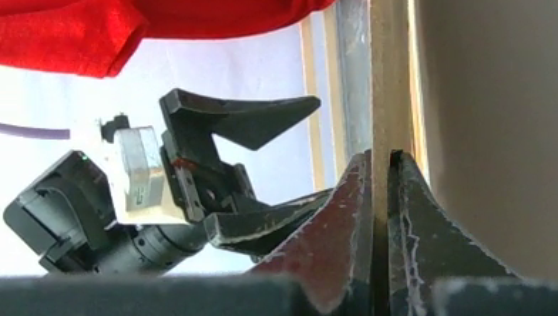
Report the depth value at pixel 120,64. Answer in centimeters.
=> 57.9
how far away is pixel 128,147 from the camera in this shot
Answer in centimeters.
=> 40.7
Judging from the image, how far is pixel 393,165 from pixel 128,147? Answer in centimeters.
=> 30.4
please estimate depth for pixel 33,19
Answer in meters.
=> 0.575
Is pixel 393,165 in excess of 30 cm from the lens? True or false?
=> false
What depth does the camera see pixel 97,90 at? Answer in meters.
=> 0.815
